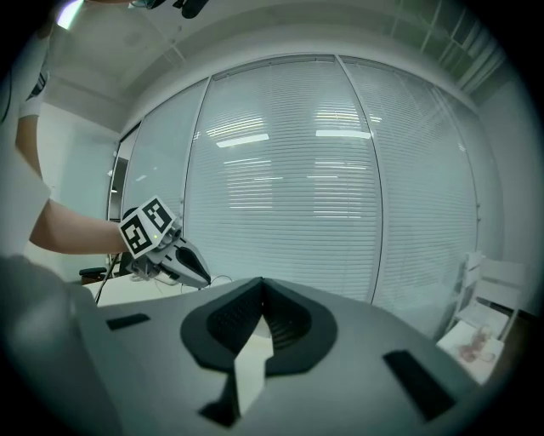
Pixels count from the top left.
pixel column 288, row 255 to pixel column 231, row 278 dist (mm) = 329
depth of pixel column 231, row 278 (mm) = 625
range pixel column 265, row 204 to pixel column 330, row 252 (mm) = 370
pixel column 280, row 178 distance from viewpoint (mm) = 596
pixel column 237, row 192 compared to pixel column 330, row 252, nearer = pixel column 330, row 252
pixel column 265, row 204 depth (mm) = 606
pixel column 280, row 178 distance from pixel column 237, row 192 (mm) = 230
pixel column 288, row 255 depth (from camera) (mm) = 573
